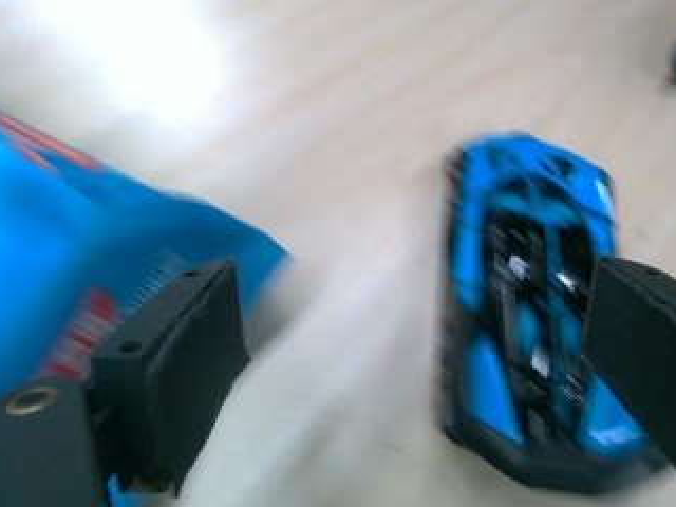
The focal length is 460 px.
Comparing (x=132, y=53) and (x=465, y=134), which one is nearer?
(x=465, y=134)

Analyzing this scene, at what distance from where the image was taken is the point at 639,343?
0.072 metres

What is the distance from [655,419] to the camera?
0.067 metres

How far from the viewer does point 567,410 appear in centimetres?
13.7

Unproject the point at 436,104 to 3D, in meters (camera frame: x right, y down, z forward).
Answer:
(0.053, -0.081, 0.245)

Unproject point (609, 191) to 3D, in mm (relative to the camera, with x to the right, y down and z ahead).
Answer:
(118, -27, 190)

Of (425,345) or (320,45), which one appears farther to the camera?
(320,45)

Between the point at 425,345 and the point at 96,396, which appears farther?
the point at 425,345

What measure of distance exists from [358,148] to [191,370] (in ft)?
0.572

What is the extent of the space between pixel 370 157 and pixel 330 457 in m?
0.137

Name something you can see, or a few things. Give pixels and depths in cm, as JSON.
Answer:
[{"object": "car", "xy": [524, 317], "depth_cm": 15.4}, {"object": "packet", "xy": [7, 263], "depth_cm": 13.0}]

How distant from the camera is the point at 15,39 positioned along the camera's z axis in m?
0.269

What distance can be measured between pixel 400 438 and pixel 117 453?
117 mm

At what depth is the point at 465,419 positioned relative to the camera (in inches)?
5.59

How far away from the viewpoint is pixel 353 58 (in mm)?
264

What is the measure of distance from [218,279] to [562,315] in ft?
0.396

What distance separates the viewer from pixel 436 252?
7.82 inches

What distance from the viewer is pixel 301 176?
0.220m
